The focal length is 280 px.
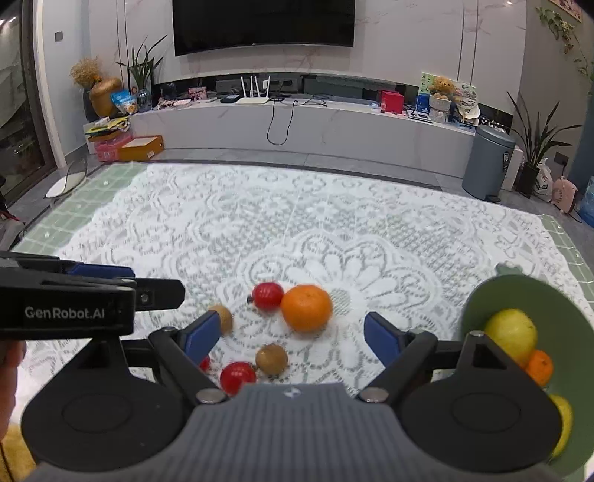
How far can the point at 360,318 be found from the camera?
0.274 meters

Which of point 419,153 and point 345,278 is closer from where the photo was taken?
point 345,278

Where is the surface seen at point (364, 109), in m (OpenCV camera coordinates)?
(0.429, -0.846, 1.490)

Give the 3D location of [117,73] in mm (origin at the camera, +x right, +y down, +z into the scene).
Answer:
(-1485, -1484, 1638)

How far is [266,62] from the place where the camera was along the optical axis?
1.544m

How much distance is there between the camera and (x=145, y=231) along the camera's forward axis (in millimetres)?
387

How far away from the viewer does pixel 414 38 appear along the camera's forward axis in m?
1.228

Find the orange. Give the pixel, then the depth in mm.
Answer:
(306, 306), 245 mm

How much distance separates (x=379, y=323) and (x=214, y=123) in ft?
6.032

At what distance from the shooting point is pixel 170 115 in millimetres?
1652

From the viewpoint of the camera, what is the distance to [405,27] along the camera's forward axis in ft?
3.925

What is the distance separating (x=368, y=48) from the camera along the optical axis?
1.353 m

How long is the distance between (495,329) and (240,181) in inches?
18.15

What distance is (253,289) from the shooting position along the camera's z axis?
30.5 centimetres

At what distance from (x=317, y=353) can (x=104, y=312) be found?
0.639 feet

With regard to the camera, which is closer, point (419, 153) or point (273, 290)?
point (273, 290)

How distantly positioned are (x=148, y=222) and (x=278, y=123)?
1.386 metres

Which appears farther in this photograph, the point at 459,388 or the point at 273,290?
the point at 273,290
